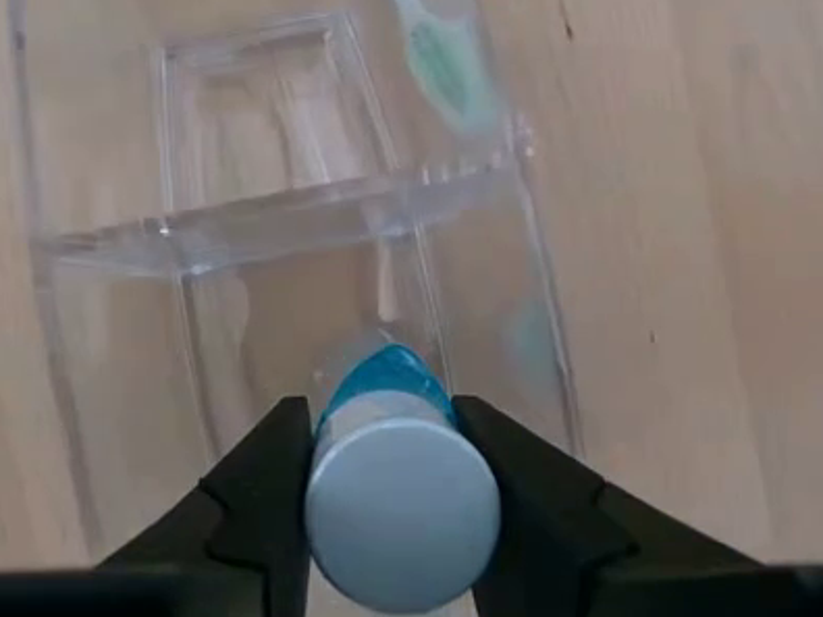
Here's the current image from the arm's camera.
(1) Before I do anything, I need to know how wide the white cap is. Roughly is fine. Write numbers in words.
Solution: twenty-two millimetres
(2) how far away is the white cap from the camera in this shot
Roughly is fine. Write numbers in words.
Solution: seventy-seven millimetres
